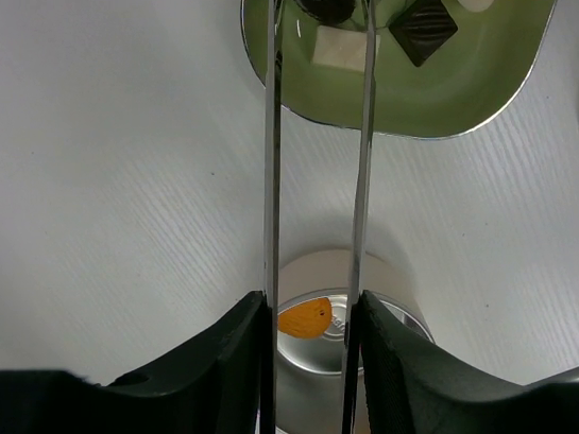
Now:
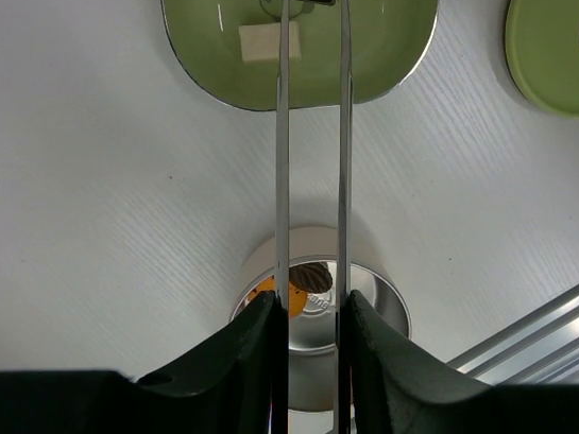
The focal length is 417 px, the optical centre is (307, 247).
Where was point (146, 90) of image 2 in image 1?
[203, 79]
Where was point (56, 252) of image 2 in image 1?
[81, 230]
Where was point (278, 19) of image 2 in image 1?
[363, 28]
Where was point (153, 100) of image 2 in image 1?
[209, 90]
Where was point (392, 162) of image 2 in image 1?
[448, 197]
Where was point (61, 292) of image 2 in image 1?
[78, 271]
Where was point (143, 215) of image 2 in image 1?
[177, 208]
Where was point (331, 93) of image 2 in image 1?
[403, 118]
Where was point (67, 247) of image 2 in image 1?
[92, 227]
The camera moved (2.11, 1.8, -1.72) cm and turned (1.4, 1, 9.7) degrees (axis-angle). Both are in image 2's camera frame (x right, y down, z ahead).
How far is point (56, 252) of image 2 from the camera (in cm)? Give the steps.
Same point in image 1: (81, 230)
Lens distortion: small
Corrected for the turn = (81, 230) rotated by (-1.4, -1, -9.7) degrees = (73, 279)
Shift in y = 279 - 252 = 27 px
Pixels from centre = 279 - 247 = 32 px
Depth = (focal length · move down - pixels from centre · move ahead) / shift = (417 · 1.8 - 32 · (-1.72)) / 27 = (750.6 - (-55.04)) / 27 = 805.64 / 27 = 29.8 cm
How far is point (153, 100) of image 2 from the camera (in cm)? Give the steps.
Same point in image 1: (209, 90)
Lens distortion: small
Corrected for the turn = (209, 90) rotated by (-1.4, -1, -9.7) degrees = (178, 120)
Shift in x = 178 - 153 = 25 px
Pixels from centre = 178 - 307 = -129 px
Depth = (focal length · move right - pixels from centre · move ahead) / shift = (417 · 2.11 - (-129) · (-1.72)) / 25 = (879.87 - 221.88) / 25 = 657.99 / 25 = 26.3 cm
